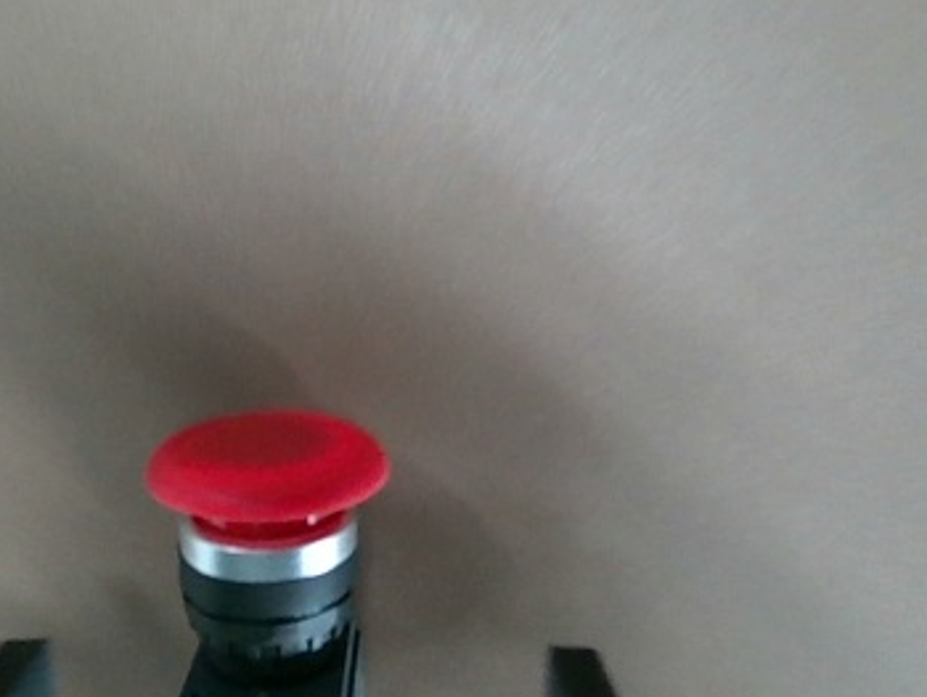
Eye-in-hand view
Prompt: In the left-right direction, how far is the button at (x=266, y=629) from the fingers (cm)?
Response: Left: 0.6 centimeters

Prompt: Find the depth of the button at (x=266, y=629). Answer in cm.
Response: 15.8 centimeters

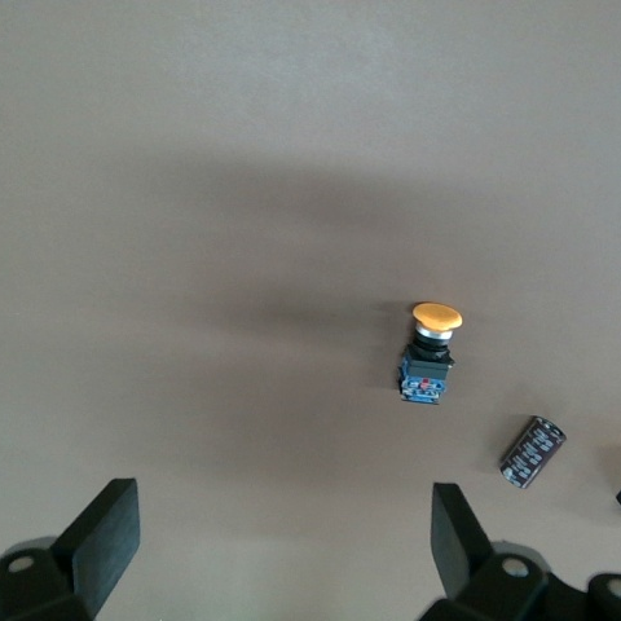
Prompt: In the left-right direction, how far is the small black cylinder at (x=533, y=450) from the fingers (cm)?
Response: Right: 19.9 centimeters

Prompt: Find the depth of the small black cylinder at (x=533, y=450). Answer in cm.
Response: 44.0 centimeters

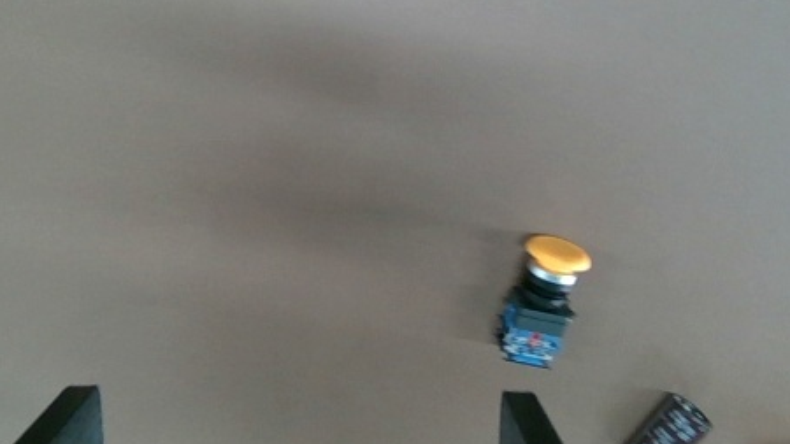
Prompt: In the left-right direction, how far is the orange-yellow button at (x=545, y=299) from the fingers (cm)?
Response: Right: 13.4 centimeters

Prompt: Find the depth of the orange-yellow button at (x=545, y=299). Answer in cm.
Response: 42.3 centimeters

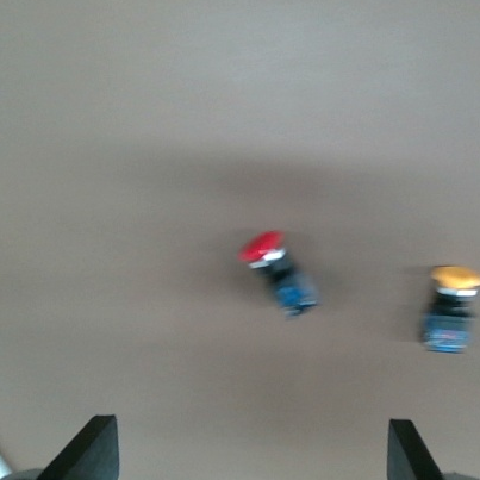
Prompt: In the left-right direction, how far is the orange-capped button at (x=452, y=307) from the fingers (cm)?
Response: Right: 16.8 centimeters

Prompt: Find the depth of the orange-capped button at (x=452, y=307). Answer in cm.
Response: 43.5 centimeters

